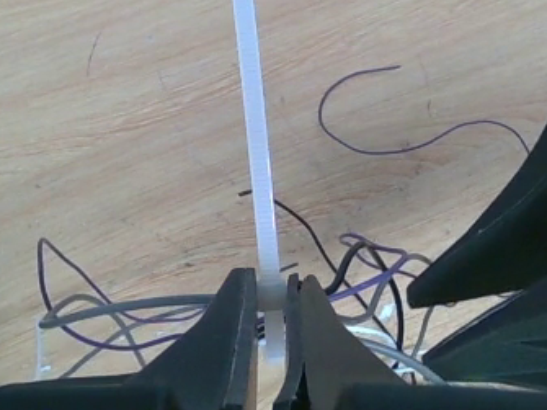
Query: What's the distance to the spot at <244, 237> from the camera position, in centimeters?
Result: Approx. 46.2cm.
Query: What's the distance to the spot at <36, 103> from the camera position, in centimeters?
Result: Approx. 49.3cm.
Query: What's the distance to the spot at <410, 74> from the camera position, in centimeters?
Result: Approx. 52.5cm.
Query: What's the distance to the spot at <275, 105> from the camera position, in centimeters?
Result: Approx. 50.6cm.
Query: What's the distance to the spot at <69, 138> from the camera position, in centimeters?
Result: Approx. 48.4cm.
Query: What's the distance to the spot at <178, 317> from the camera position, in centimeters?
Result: Approx. 43.7cm.
